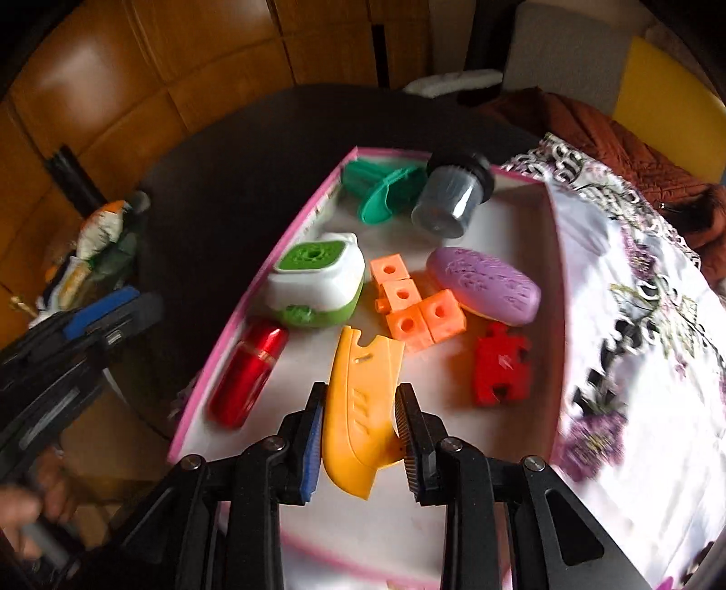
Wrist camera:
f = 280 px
**Should a rope on the red bottle near column 249, row 371 be pulled leftwards to centre it in the frame?**
no

**To correct an aim that landed on the red bottle near column 249, row 371 when the grey cup near column 448, row 199 was the target, which way in the image should it move, left or right?**
right

